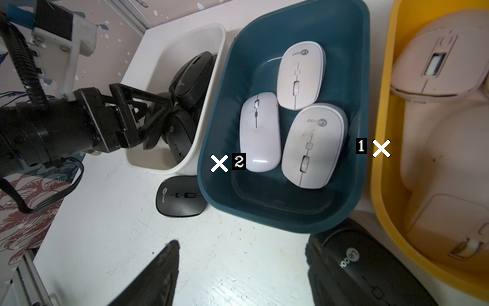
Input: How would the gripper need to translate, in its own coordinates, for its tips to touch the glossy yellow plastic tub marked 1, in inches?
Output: Right 4.0 in; up 1.3 in; forward 2.1 in
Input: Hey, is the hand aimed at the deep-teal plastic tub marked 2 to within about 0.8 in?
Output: No
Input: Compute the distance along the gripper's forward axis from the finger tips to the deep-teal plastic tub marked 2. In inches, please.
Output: 5.2 in
